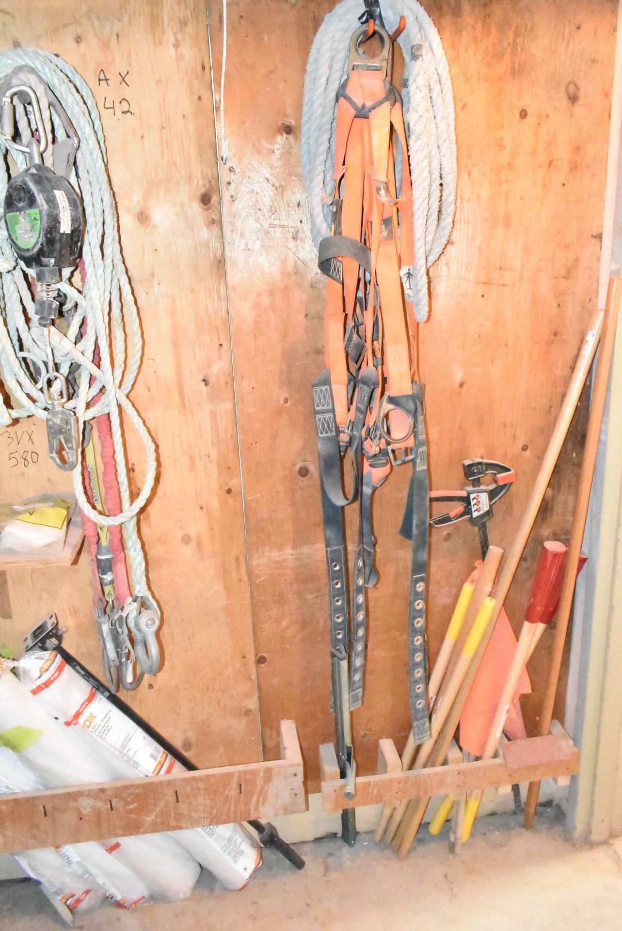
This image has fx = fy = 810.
the carabiner at (x=107, y=649) length - 17 cm.
the orange safety harness tip-to-tip length - 156 cm.
the orange safety harness span across - 19 cm.
true width of the wooden rack rail at (x=450, y=776) - 7 cm.
point-to-point distance the broom handle at (x=510, y=559)–the orange safety harness at (x=369, y=375) - 57 cm.
the broom handle at (x=510, y=559) longest dimension - 127 cm.
the orange safety harness distance from viewpoint - 154 cm.
true length of the black webbing strap at (x=335, y=579) - 96 cm.
